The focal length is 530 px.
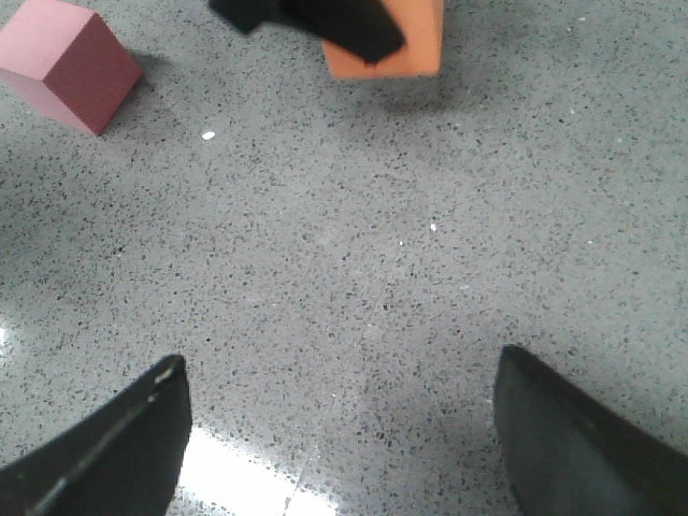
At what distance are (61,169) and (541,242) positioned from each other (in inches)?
12.50

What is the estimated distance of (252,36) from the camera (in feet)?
1.279

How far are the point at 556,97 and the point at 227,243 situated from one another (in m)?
0.222

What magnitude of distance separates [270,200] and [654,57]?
253 mm

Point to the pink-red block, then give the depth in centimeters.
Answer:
[69,65], 33.7 centimeters

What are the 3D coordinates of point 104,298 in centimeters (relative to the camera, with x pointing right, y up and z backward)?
(-14.4, -3.2, -32.5)

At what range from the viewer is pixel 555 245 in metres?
0.292

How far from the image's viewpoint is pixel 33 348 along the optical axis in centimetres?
32.0

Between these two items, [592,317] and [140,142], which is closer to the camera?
[592,317]

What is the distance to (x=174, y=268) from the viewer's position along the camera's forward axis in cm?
32.5

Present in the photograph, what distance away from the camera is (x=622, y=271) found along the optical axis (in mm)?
281

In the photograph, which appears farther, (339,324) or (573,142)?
(573,142)

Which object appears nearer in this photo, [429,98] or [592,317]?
[592,317]

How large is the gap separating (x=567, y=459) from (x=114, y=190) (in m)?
0.336

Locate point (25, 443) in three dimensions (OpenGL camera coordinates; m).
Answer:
(-0.176, -0.110, -0.298)

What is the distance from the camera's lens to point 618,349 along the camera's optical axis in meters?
0.266

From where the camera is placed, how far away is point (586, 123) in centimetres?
31.8

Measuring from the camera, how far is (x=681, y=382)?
0.840 ft

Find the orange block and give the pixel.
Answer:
(414,49)
